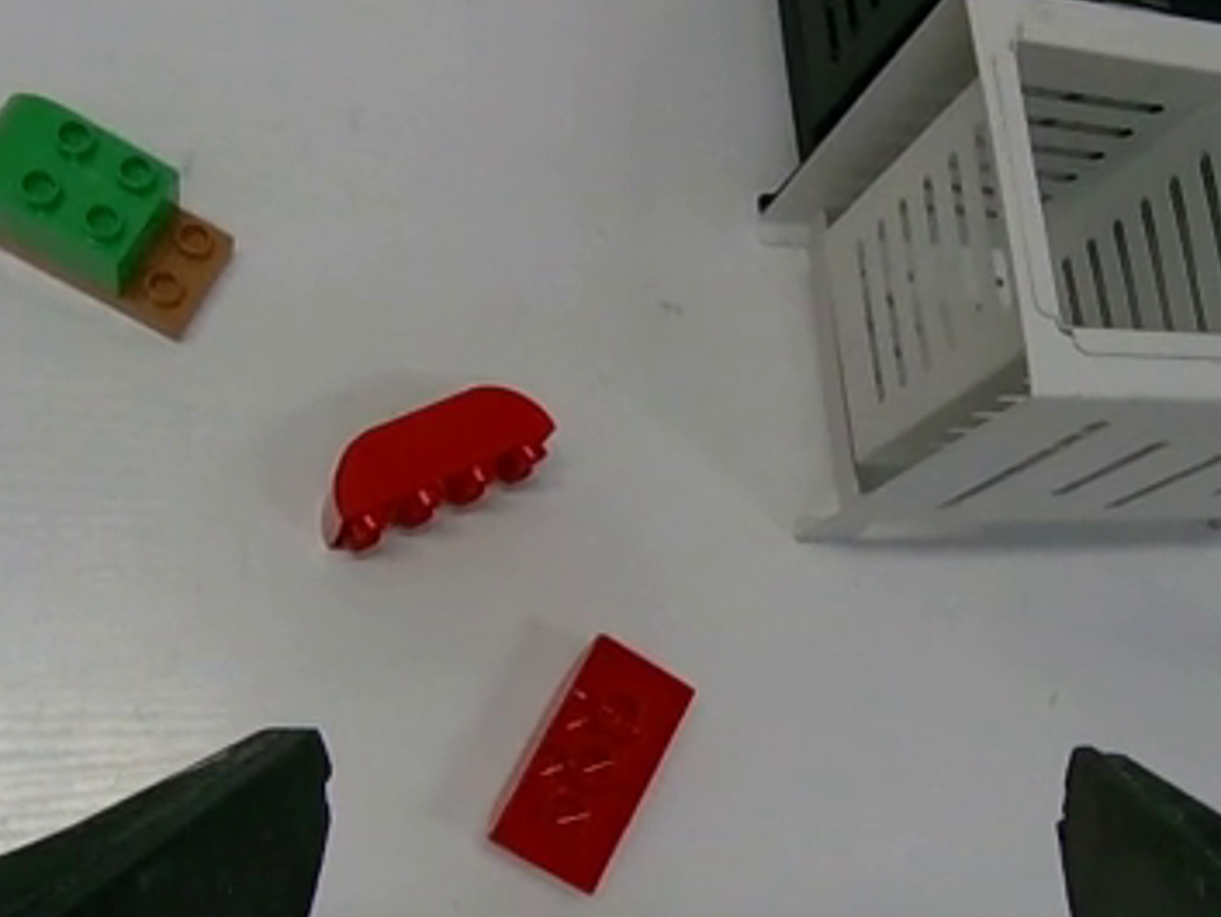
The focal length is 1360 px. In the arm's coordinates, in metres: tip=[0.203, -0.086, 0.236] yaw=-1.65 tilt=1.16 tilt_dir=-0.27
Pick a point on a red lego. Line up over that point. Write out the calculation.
Red lego: pixel (575, 797)
Spot straight below the gripper: (371, 874)
Error right in the image ≈ 0.048 m
Error up in the image ≈ 0.020 m
Image right, in the arm's axes = (cos(yaw), sin(yaw)) = (cos(-1.65), sin(-1.65)) = (-0.079, -0.997)
Image up, in the arm's axes = (-sin(yaw), cos(yaw)) = (0.997, -0.079)
Move = error right * image right + error up * image up = 0.048 * (-0.079, -0.997) + 0.020 * (0.997, -0.079) = (0.016, -0.049) m
Target = tip + move = (0.203, -0.086) + (0.016, -0.049) = (0.219, -0.135) m
Length of the move = sqrt(0.016^2 + (-0.049)^2) = 0.052 m
Lined up to begin with (within 0.02 m)? 0.052 >= 0.02, so no
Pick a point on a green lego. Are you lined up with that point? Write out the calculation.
Green lego: pixel (53, 188)
Spot straight below the gripper: (371, 874)
Error right in the image ≈ -0.093 m
Error up in the image ≈ 0.160 m
Image right, in the arm's axes = (cos(yaw), sin(yaw)) = (cos(-1.65), sin(-1.65)) = (-0.079, -0.997)
Image up, in the arm's axes = (-sin(yaw), cos(yaw)) = (0.997, -0.079)
Move = error right * image right + error up * image up = -0.093 * (-0.079, -0.997) + 0.160 * (0.997, -0.079) = (0.167, 0.080) m
Target = tip + move = (0.203, -0.086) + (0.167, 0.080) = (0.370, -0.006) m
Length of the move = sqrt(0.167^2 + 0.080^2) = 0.185 m
Lined up (within 0.02 m)? 0.185 >= 0.02, so no
